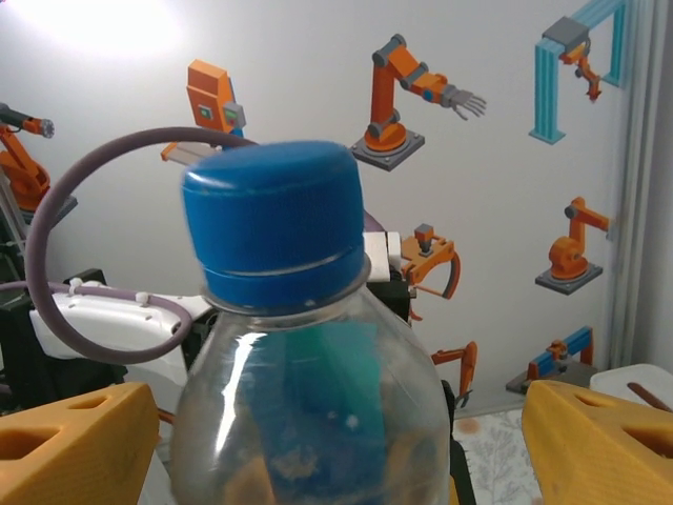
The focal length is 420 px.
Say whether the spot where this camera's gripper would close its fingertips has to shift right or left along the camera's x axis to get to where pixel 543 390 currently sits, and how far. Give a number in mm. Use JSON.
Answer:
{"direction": "right", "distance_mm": 42}

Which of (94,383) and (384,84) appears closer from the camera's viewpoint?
(94,383)

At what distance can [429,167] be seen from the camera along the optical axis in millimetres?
683

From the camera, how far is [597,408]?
7.7 cm

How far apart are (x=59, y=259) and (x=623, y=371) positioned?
96.7 cm

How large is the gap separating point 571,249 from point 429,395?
29.80 inches

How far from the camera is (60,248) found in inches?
27.09

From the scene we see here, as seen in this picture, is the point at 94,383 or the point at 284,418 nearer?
the point at 284,418

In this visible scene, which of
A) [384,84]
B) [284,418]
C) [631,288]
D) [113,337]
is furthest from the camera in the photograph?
[631,288]

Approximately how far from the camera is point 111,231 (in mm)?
682

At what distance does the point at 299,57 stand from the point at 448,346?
1.893 feet

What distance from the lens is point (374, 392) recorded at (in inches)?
3.55

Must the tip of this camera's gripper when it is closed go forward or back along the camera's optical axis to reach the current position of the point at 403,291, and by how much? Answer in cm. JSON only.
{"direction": "forward", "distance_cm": 19.4}

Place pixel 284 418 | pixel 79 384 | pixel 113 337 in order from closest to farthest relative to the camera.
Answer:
1. pixel 284 418
2. pixel 113 337
3. pixel 79 384

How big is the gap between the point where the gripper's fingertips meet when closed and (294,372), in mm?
14

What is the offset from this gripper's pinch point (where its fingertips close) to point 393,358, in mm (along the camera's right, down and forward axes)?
(13, -9, 4)

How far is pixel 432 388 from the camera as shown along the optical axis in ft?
0.34

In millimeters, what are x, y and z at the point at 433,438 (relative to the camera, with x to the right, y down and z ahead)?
(23, 44, 98)

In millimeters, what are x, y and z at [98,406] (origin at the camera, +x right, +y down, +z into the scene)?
(-46, 30, 79)

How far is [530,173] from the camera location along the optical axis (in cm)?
69.3

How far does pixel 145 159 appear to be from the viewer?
25.41 inches

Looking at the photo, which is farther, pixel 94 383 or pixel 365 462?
pixel 94 383

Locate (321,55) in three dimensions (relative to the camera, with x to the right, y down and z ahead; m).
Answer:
(-0.024, -0.293, 0.616)

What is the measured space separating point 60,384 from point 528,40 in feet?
2.44

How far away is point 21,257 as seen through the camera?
65.0cm

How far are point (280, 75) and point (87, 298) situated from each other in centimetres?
42.6

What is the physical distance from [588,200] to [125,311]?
0.73 meters
